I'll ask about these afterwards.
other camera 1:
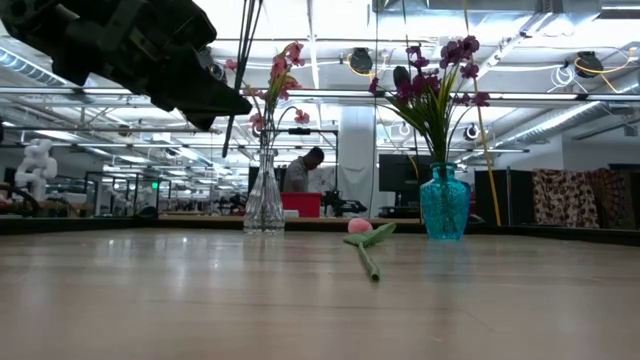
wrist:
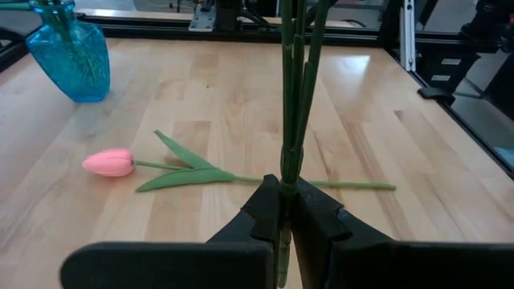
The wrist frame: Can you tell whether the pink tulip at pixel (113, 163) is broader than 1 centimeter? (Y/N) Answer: Y.
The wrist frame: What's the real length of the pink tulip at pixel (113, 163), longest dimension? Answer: 4.8 centimeters.
